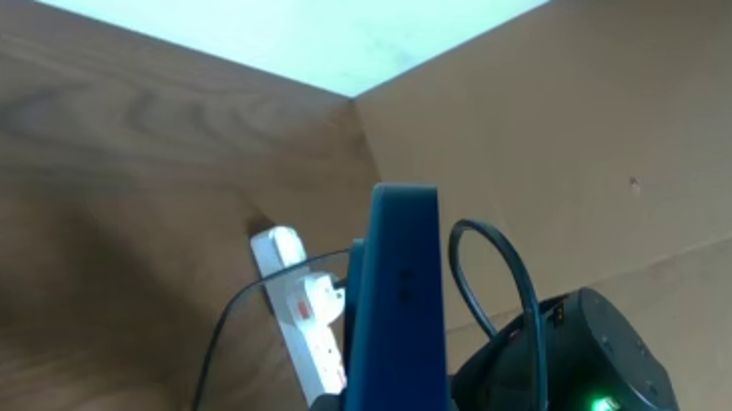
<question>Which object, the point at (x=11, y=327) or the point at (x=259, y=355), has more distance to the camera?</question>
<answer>point at (x=259, y=355)</answer>
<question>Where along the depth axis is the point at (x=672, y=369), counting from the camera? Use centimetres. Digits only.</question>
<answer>88.4</answer>
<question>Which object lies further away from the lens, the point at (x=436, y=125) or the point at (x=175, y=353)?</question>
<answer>point at (x=436, y=125)</answer>
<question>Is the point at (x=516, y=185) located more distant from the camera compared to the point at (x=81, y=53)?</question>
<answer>yep</answer>
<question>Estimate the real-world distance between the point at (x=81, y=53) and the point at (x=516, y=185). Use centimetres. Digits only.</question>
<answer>63.2</answer>
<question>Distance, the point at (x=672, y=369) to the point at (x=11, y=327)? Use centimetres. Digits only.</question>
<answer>81.8</answer>
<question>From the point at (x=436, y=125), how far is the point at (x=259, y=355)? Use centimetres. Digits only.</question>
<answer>53.4</answer>
